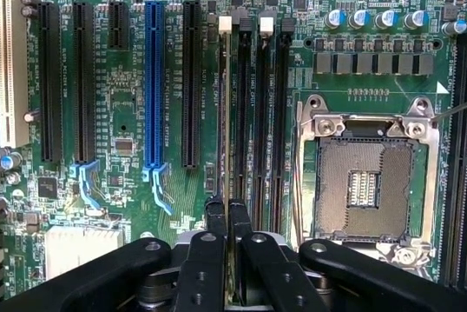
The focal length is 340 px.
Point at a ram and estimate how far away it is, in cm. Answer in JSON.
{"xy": [223, 122], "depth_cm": 19.0}
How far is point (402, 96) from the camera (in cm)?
18.2
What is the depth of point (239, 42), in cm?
18.1
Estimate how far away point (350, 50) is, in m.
0.18
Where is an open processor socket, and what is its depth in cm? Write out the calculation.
Pixel: (364, 183)
Edges: (293, 180), (435, 186)
Size in pixels = √((435 − 293)² + (186 − 180)²) = 142 px
Real size ≈ 7.9 cm
Distance from the camera = focal length × real size ÷ size in pixels = 340 × 7.9 ÷ 142 = 18.9 cm
